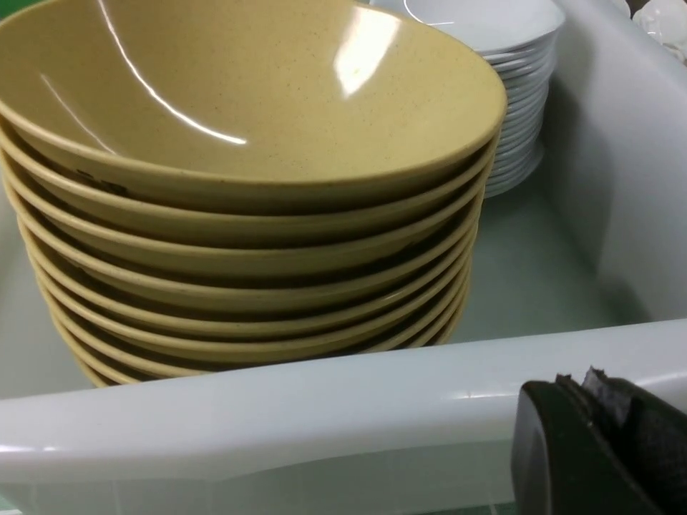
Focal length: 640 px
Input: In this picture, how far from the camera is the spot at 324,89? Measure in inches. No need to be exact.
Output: 14 inches
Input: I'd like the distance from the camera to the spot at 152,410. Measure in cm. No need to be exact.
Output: 20 centimeters
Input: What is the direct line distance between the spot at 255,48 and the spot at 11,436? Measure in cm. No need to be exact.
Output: 24 centimeters
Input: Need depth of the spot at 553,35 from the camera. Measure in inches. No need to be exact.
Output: 16 inches
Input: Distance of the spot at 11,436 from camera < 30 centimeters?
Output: yes
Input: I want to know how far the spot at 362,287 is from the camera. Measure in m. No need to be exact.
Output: 0.23 meters
